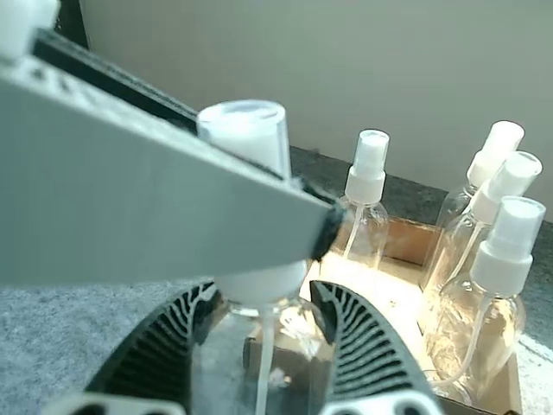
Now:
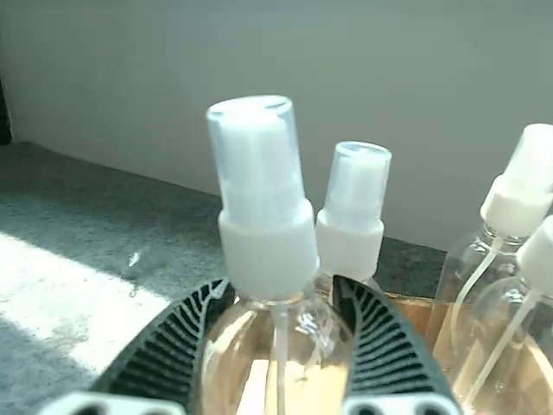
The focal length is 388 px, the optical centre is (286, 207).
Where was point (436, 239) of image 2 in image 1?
[446, 183]
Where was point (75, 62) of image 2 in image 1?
[152, 26]
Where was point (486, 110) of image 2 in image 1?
[493, 82]
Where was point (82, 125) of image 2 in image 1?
[157, 80]
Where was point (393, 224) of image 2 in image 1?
[413, 170]
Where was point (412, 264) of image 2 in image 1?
[424, 202]
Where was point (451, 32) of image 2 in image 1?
[469, 17]
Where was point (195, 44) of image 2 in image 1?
[256, 15]
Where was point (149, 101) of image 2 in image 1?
[215, 62]
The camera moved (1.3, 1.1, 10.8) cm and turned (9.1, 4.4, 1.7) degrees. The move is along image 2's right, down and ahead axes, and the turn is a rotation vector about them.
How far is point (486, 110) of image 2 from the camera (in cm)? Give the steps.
In image 1: (493, 82)
Lens distortion: small
With the camera's turn undone = (493, 82) rotated by (-9.1, -4.4, -1.7) degrees = (447, 145)
Shift in x = 447 - 486 = -39 px
Pixels from centre = 447 - 286 = 161 px
Depth = (focal length * move right - pixels from centre * move ahead) / shift = (388 * 1.3 - 161 * 10.8) / (-39) = (504.4 - 1738.8) / (-39) = -1234.4 / (-39) = 31.7 cm
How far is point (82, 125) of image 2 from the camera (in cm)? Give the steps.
In image 1: (157, 80)
Lens distortion: small
With the camera's turn undone = (157, 80) rotated by (-9.1, -4.4, -1.7) degrees = (126, 147)
Shift in x = 126 - 82 = 44 px
Pixels from centre = 126 - 286 = -160 px
Depth = (focal length * move right - pixels from centre * move ahead) / shift = (388 * 1.3 - (-160) * 10.8) / 44 = (504.4 - (-1728)) / 44 = 2232.4 / 44 = 50.7 cm
